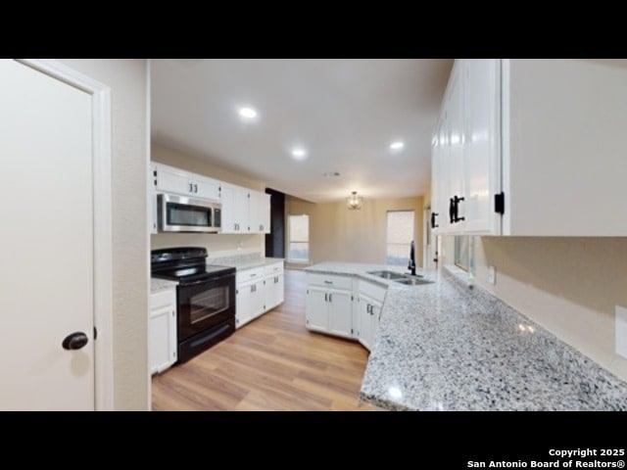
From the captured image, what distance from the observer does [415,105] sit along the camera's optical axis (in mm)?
1945

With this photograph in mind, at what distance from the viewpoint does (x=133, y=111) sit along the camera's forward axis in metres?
1.15

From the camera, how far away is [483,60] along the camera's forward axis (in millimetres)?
787

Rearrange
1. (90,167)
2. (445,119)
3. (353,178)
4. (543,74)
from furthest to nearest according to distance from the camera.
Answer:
(353,178) → (445,119) → (90,167) → (543,74)

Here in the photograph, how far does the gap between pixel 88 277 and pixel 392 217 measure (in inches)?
279

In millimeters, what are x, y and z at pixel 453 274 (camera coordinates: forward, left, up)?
(2303, -1352, -384)

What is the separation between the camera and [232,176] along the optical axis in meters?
4.21

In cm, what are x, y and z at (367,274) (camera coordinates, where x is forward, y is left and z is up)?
(277, -63, -46)

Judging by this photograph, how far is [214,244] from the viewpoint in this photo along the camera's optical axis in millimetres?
3824

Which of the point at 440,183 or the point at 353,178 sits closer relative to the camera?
the point at 440,183

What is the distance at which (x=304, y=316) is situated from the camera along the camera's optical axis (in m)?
3.89

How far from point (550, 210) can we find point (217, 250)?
3.96 m

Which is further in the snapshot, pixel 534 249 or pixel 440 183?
pixel 440 183

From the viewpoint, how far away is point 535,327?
102 centimetres

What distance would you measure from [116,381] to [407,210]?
697 cm

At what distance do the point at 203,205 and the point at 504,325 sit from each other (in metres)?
3.16

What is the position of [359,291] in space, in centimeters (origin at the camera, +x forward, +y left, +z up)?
(281, -54, -66)

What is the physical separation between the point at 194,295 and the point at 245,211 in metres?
1.78

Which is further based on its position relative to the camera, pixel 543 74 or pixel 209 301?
pixel 209 301

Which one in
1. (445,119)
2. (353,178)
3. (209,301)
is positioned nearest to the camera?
(445,119)

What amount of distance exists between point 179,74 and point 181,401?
96.0 inches

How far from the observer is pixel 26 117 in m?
0.84

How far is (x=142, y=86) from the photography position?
119 centimetres
